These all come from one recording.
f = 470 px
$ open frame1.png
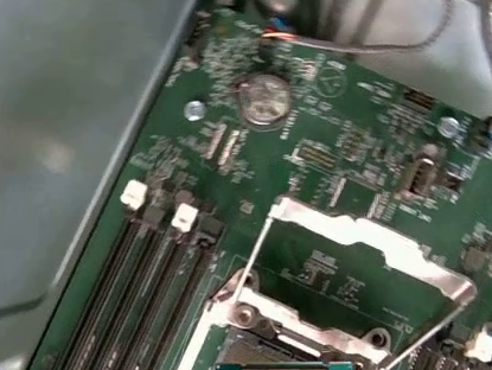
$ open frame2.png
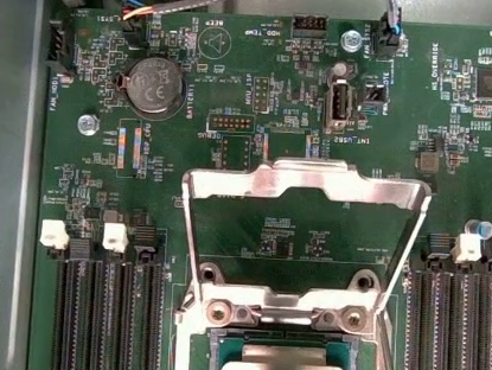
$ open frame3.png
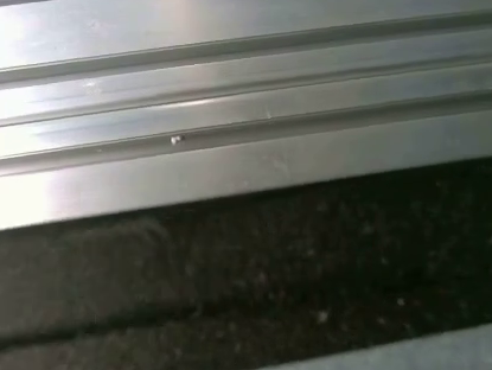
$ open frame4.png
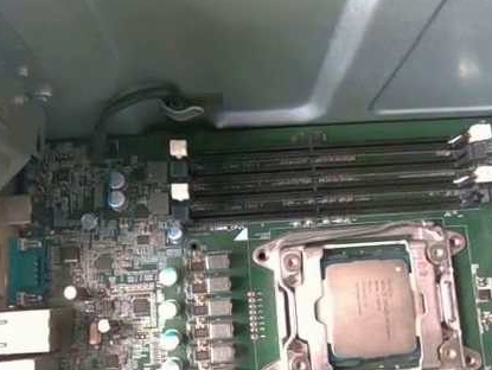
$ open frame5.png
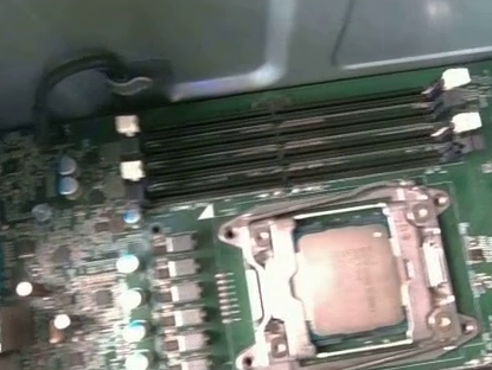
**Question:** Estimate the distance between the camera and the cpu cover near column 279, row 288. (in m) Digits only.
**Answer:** 0.194

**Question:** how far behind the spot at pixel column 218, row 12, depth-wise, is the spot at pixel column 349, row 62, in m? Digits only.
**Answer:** 0.043

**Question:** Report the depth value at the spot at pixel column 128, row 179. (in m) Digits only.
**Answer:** 0.197

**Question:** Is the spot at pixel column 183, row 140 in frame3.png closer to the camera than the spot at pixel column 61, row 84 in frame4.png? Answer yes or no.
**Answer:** No

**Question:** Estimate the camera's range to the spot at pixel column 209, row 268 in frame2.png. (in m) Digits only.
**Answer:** 0.165

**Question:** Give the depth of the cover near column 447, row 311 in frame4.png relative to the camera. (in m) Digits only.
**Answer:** 0.212

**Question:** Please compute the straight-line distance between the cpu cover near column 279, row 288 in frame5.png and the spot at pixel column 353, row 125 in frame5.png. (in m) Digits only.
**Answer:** 0.080

